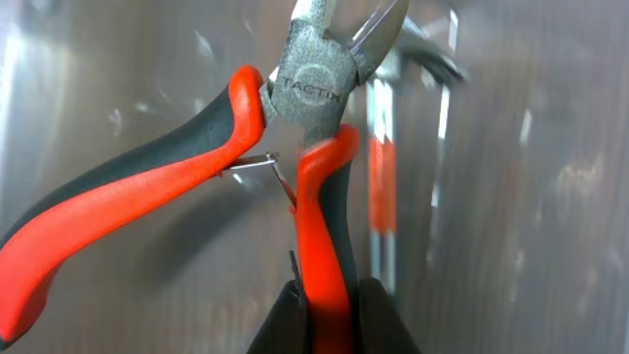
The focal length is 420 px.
From where this photo was taken, how far away is the spot at column 326, row 104 (centimetres)? The camera sees the spot at column 326, row 104 at a depth of 8.1 cm.
Which one is closer up, the spot at column 472, row 251 or the spot at column 284, row 105? Of the spot at column 284, row 105 and the spot at column 472, row 251, the one nearer the lens is the spot at column 284, row 105.
How do the spot at column 421, row 266 and the spot at column 619, row 120 compare, which is closer to the camera? Out of the spot at column 421, row 266 and the spot at column 619, row 120, closest to the camera is the spot at column 421, row 266.
Depth estimate for the spot at column 377, row 164, please. In centimetres, please. Looking through the camera, the spot at column 377, row 164 is about 17.2 cm away.
